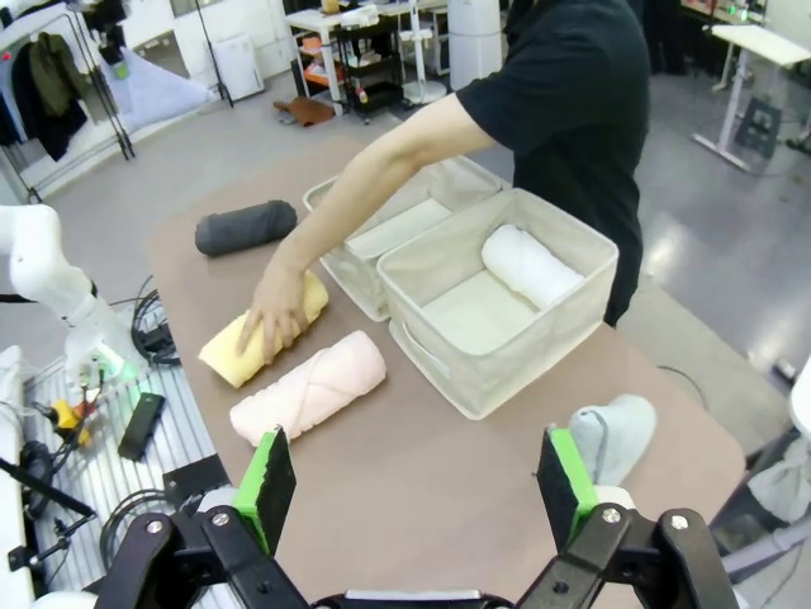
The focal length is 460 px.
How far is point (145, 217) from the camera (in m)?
2.634
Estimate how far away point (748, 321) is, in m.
1.668
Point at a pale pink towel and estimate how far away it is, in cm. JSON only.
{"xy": [345, 371], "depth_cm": 60.4}
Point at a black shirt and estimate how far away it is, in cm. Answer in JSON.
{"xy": [564, 104], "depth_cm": 50.6}
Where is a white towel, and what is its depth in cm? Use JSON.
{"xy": [513, 254], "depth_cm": 69.9}
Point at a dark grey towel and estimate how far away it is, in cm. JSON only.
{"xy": [235, 231], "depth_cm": 85.4}
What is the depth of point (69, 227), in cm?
276.7
